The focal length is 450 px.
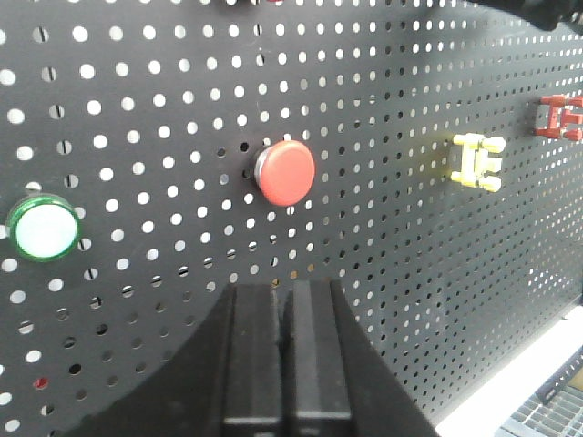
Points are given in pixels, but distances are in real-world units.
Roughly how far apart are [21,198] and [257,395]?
17.3cm

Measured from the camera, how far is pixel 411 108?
0.356 metres

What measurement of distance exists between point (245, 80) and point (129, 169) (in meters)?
0.084

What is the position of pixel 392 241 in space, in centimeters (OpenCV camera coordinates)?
(9.3, 3.6, 37.6)

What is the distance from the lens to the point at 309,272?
323 mm

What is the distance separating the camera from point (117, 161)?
0.223m

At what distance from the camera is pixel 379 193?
1.158 ft

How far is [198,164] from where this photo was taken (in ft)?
0.822

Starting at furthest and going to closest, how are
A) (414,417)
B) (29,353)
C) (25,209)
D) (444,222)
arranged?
(444,222) > (29,353) > (25,209) > (414,417)

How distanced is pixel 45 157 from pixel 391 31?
243mm

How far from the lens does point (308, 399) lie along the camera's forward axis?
73mm

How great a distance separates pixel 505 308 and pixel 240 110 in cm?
43.2

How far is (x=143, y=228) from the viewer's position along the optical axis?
0.238 metres

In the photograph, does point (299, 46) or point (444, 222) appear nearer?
point (299, 46)

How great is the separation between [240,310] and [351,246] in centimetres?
25.7

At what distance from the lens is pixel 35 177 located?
0.203 meters

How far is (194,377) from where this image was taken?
0.075 metres

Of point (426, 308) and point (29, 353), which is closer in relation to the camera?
point (29, 353)

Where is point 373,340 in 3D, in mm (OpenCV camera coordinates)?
(79, 122, 387)

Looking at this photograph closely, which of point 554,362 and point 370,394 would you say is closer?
point 370,394

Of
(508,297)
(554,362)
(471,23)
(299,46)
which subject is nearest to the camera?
(299,46)

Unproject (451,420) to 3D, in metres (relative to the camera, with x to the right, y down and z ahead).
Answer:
(0.186, 0.244, 0.496)

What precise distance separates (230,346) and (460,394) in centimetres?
50.9
